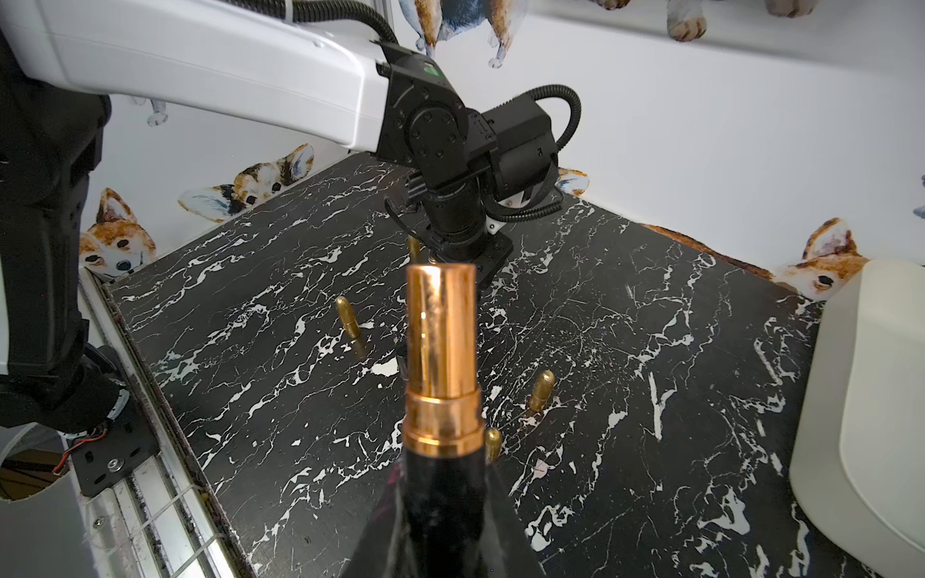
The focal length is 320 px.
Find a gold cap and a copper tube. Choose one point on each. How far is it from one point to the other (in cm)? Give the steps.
Gold cap: pixel (535, 406), depth ≈ 38.2 cm
Copper tube: pixel (438, 376), depth ≈ 6.3 cm
Difference in the image plane ≈ 15.1 cm
Depth difference = 38.2 - 6.3 = 31.9 cm
Distance = √(difference in the image plane² + depth difference²) = √(15.1² + 31.9²) = 35.3 cm
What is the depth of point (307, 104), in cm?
19.7
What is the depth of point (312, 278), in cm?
53.7
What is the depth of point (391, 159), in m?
0.229
